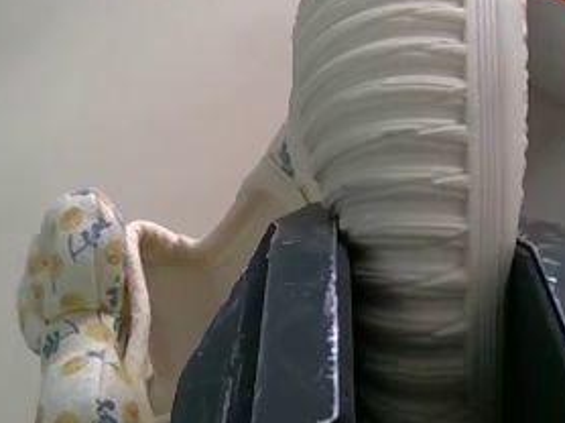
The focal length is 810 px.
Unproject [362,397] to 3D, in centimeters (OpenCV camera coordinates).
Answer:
(0.9, 2.0, 8.5)

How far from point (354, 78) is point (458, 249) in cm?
2.3

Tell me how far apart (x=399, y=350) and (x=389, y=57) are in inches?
1.23

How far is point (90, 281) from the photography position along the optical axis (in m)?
0.16

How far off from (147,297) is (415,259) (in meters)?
0.09

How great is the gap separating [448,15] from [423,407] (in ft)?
0.14

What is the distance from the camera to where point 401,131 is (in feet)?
0.27

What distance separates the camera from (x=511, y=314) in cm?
8.0

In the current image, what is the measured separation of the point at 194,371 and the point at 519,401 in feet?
0.10

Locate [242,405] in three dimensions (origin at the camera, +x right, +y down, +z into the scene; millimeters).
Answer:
(-3, 15, 65)

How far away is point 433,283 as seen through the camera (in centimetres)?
8.0

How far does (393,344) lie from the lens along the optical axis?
8.2cm

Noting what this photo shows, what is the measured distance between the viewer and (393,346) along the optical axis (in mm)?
82

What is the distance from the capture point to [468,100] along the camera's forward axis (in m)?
0.08

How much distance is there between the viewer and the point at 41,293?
164 mm

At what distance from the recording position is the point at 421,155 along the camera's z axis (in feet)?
0.27

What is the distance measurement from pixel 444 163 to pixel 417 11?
0.059 feet

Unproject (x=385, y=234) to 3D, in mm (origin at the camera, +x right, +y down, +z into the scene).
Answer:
(11, 2, 82)
